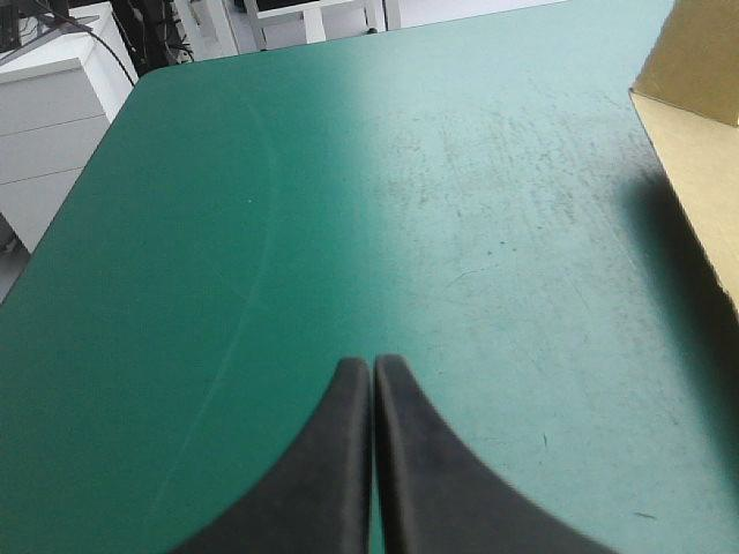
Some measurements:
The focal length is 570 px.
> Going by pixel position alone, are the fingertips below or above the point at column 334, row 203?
In the picture, the fingertips are below the point at column 334, row 203.
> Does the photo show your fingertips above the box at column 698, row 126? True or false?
False.
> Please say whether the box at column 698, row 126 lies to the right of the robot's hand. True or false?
True.
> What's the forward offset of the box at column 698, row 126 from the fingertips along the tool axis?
The box at column 698, row 126 is 28.7 cm ahead.
